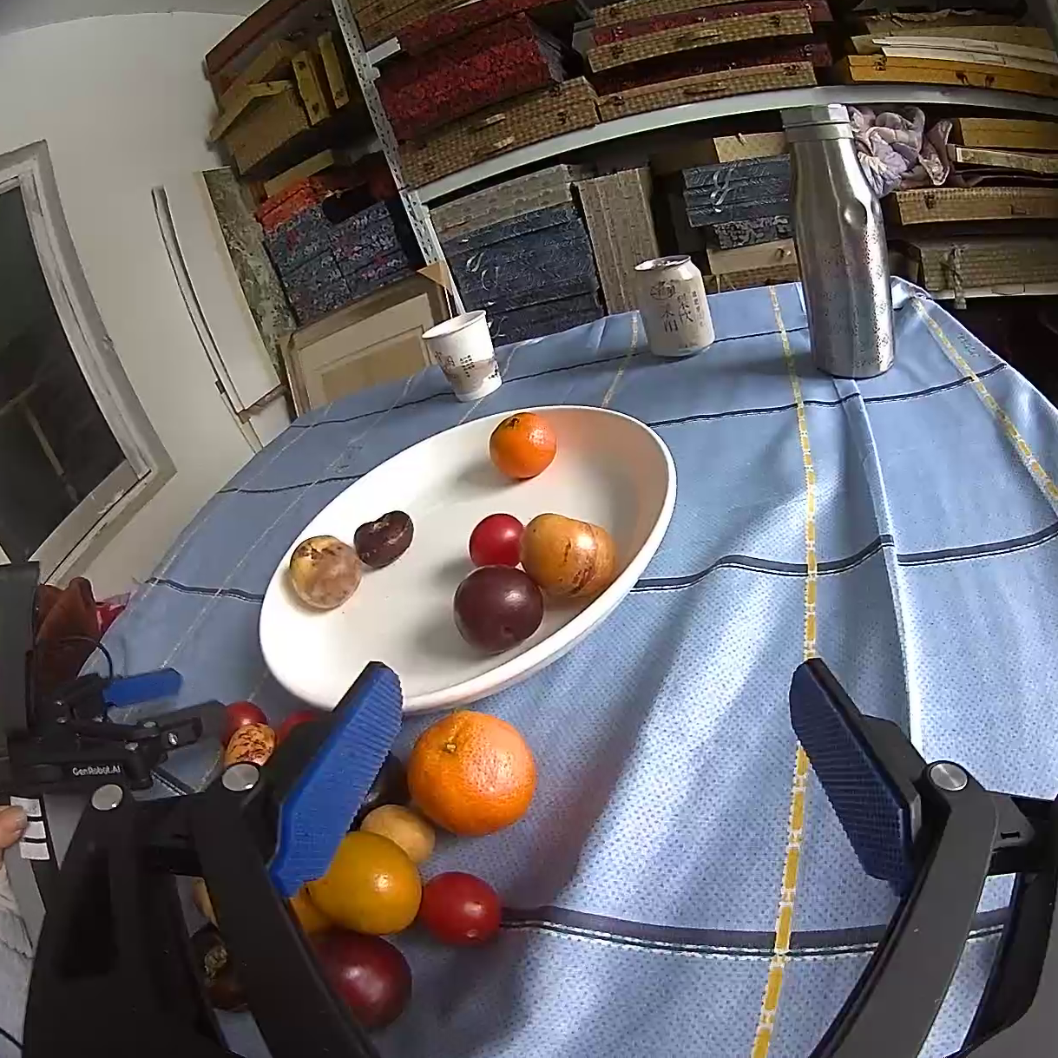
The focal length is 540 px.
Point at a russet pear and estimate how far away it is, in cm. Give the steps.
Location: (568, 554)
Opposite edges: (522, 556), (616, 556)
Apparent span = 616 − 522 = 94 px
Physical span ≈ 4.2 cm
Depth = focal length × physical span / apparent span = 540 × 4.2 / 94 = 24.1 cm
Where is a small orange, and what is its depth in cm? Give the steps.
Location: (523, 446)
Opposite edges: (498, 470), (546, 422)
Apparent span = √((546 − 498)² + (470 − 422)²) = 68 px
Physical span ≈ 4.4 cm
Depth = focal length × physical span / apparent span = 540 × 4.4 / 68 = 34.9 cm
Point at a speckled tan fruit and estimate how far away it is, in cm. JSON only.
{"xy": [325, 573], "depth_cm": 28.1}
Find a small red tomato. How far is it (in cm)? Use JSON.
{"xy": [460, 908], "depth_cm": 13.2}
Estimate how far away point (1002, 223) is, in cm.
86.1
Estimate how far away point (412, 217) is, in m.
1.24
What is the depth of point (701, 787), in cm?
16.7
